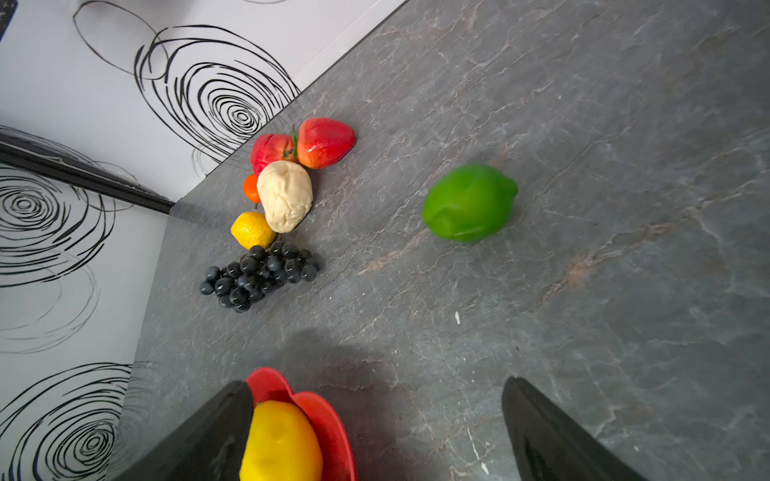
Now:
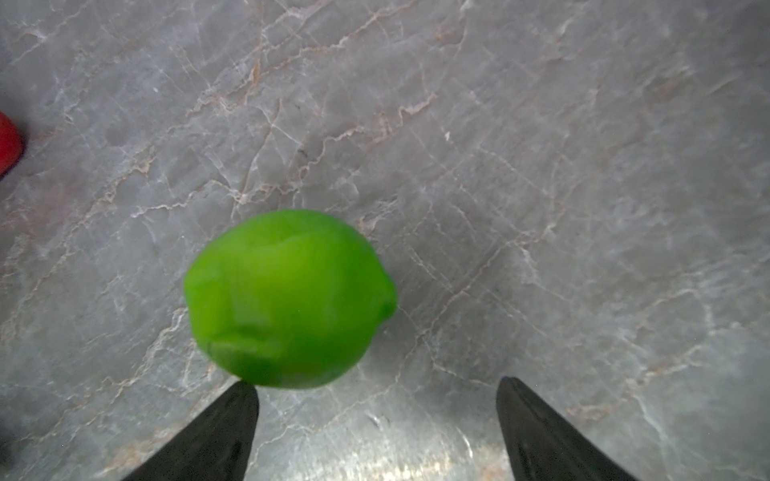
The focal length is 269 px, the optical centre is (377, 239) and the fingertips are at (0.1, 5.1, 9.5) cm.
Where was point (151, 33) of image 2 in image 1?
[413, 89]
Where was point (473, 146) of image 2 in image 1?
[576, 99]
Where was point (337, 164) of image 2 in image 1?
[495, 122]
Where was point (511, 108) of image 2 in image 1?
[601, 76]
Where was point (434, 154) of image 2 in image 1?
[552, 107]
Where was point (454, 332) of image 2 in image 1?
[558, 191]
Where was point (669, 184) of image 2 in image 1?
[720, 91]
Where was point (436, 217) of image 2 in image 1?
[550, 136]
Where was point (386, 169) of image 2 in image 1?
[522, 119]
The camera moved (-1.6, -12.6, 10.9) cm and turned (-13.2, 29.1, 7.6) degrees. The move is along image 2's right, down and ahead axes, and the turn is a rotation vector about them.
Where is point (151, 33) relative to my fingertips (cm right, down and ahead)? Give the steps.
Same point in image 1: (413, 89)
Lens distortion: small, but non-square pixels can throw off triangulation
Depth by eye: about 13.4 cm
Right of the camera: about -11.3 cm
Down from the camera: about -9.6 cm
Offset = (right, down, depth) - fingertips = (-11.3, -9.6, 13.4) - (0.1, 5.1, 9.5) = (-11.4, -14.7, 3.9) cm
Between the fingers? no
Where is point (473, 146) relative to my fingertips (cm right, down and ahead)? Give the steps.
Same point in image 1: (576, 99)
Lens distortion: small, but non-square pixels can throw off triangulation
Depth by eye: about 10.9 cm
Right of the camera: about 3.9 cm
Down from the camera: about -3.5 cm
Offset = (right, down, depth) - fingertips = (3.9, -3.5, 10.9) - (0.1, 5.1, 9.5) = (3.8, -8.6, 1.4) cm
Between the fingers? no
